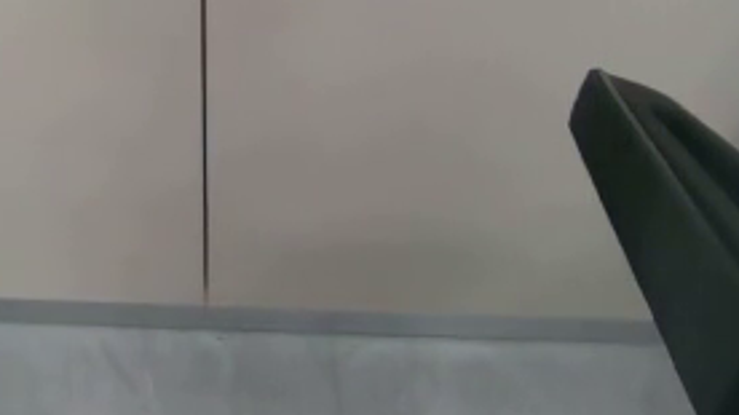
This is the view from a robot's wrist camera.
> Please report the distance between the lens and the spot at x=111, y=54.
Looks like 51.0 centimeters.
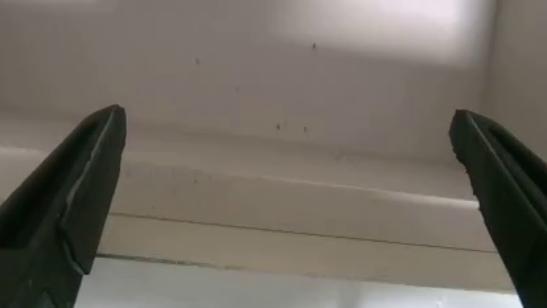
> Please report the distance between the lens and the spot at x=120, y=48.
Looks like 27.9 centimeters.
